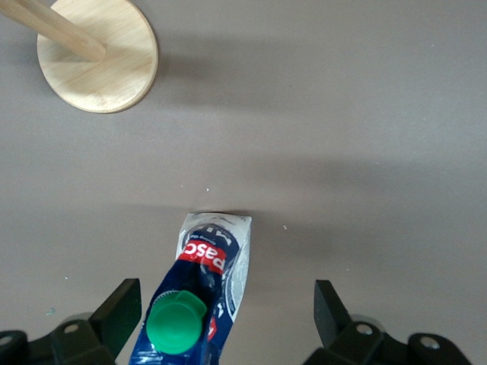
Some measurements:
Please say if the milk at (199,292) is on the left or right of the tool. Left
